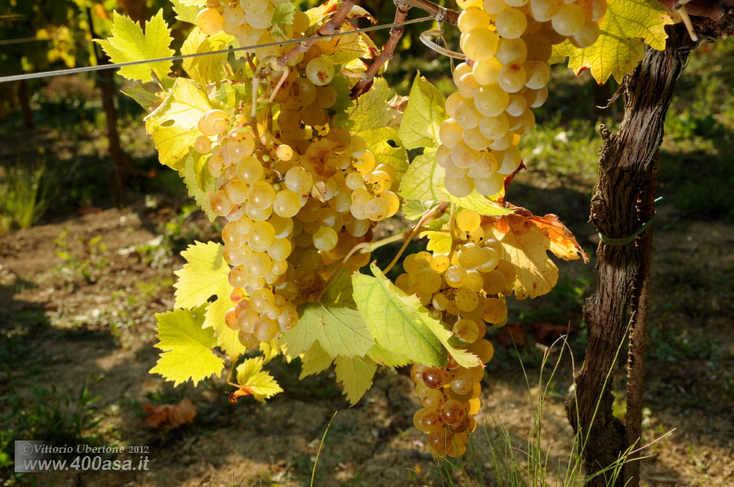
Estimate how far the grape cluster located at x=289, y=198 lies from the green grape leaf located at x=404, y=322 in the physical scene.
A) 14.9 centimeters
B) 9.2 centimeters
B

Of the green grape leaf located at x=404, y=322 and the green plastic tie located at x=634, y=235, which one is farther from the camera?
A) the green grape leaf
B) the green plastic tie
B

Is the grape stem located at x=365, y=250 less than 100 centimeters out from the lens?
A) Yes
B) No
A

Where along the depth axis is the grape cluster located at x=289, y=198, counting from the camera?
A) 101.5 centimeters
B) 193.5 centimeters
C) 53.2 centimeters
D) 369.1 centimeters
C

